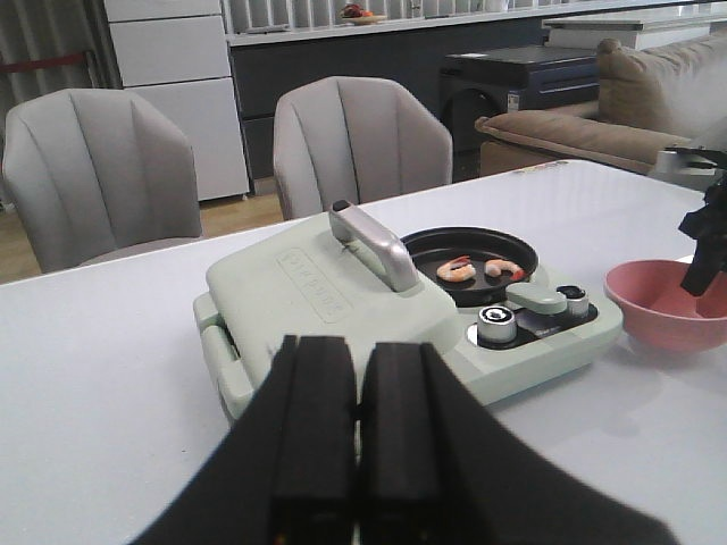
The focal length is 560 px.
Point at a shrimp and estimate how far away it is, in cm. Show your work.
Position in the image: (458, 269)
Endpoints: (441, 278), (471, 264)
Apparent size = √((471 - 441)² + (278 - 264)²) = 33 px
True size ≈ 3.7 cm
Distance from the camera = focal length · true size / apparent size = 560 · 3.7 / 33 = 62.8 cm
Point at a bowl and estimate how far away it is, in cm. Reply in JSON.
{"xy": [667, 318], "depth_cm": 50.3}
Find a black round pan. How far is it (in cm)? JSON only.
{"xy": [435, 246], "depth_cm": 67.8}
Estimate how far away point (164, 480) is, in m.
0.451
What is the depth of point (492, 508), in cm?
6.4
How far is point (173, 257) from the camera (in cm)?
86.0
